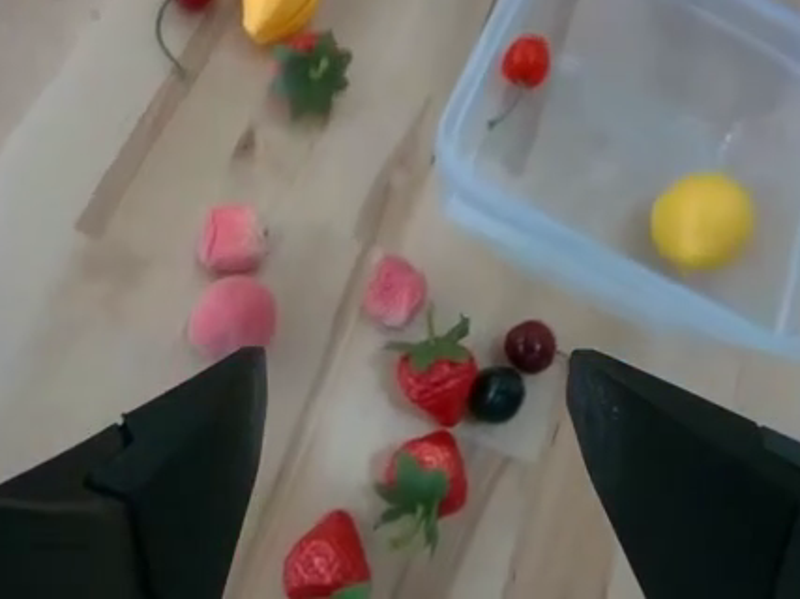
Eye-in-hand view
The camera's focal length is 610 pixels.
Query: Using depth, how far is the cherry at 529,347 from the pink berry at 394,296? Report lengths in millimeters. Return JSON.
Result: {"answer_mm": 61}
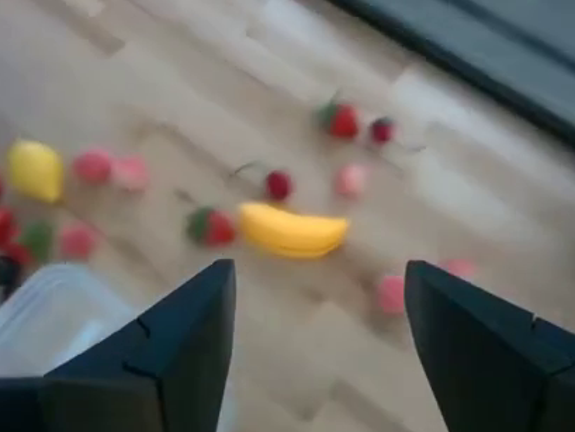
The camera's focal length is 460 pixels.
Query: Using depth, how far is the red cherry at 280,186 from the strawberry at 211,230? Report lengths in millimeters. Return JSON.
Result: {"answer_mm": 73}
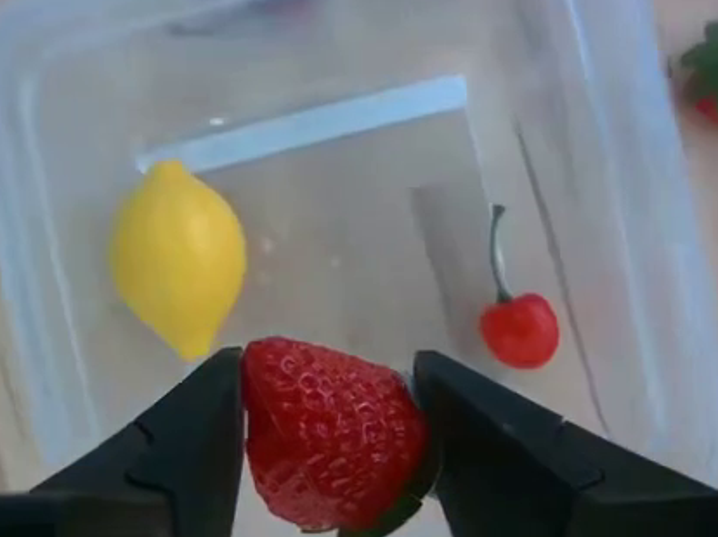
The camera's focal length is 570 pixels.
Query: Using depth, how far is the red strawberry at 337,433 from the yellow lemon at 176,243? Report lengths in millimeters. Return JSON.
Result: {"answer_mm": 93}
